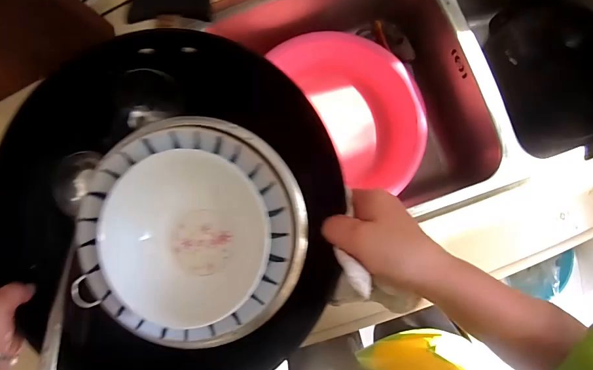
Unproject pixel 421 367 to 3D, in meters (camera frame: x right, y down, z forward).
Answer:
(0.147, 0.203, 0.412)

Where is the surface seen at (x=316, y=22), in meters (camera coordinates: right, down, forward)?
(0.037, -0.271, 0.633)

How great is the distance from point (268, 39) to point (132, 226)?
17.20 inches

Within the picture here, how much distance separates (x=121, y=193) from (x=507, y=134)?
48.1 centimetres

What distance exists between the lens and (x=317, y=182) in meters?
0.325

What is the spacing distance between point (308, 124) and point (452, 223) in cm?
26.7

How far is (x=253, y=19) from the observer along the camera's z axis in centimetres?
56.9

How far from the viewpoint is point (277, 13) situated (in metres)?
0.574

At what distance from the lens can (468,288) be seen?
0.873 feet

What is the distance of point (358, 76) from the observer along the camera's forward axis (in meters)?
0.658

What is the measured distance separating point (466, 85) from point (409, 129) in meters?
0.123

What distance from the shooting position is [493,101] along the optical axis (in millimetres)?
504

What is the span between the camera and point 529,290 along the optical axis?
929mm

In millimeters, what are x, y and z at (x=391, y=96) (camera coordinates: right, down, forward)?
(153, -144, 630)

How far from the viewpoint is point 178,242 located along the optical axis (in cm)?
31.6

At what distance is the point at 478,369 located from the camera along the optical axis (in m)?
0.429

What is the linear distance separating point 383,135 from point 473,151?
0.515 ft
